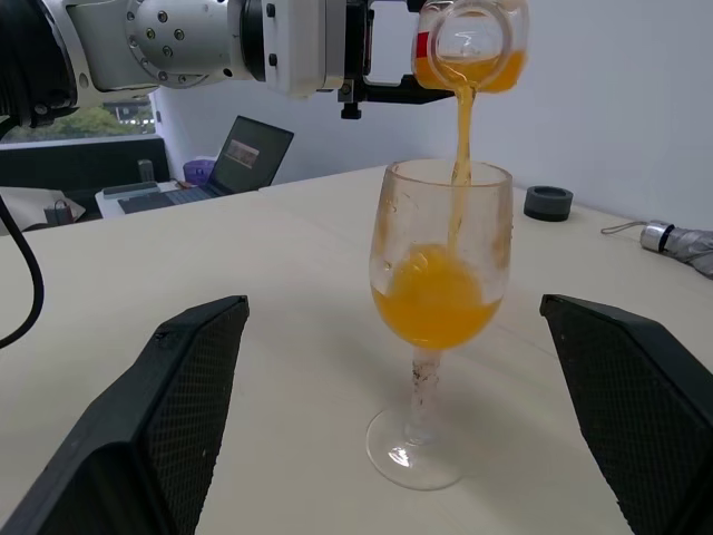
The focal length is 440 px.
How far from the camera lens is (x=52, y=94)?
248 millimetres

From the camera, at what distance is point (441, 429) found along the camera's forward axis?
11.27 inches

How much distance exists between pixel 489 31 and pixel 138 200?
1.079 meters

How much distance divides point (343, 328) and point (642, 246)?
1.360 feet

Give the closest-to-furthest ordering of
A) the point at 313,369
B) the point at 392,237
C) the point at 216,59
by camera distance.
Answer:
1. the point at 392,237
2. the point at 216,59
3. the point at 313,369

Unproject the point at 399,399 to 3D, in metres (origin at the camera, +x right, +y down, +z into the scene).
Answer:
(0.034, 0.094, 0.310)

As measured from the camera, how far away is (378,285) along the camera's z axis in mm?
224

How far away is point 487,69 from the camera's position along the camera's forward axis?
221 mm

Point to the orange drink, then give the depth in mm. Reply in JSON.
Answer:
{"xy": [464, 133], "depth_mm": 223}

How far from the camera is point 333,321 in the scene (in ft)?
1.301

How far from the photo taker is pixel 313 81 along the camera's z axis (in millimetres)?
216

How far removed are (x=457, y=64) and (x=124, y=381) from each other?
214mm

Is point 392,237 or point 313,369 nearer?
point 392,237

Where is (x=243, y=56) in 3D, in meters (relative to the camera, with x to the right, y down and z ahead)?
(-0.063, -0.122, 0.254)

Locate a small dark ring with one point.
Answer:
[549, 201]

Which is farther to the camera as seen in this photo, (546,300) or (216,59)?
(216,59)

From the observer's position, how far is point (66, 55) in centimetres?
24.5

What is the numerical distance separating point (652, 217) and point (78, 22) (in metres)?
0.691

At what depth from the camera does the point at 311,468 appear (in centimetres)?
25.9
